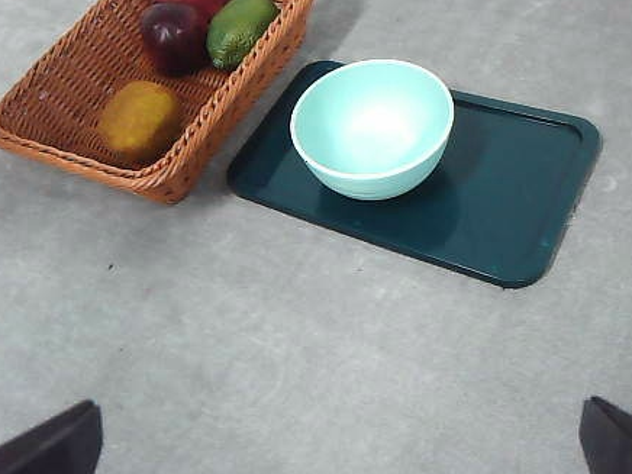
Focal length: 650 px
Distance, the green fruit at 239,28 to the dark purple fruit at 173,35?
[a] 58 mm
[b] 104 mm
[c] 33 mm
a
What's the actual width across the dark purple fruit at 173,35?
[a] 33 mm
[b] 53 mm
b
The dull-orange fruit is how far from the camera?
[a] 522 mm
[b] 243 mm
a
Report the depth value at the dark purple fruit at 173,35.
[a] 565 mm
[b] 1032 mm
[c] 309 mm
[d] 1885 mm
a
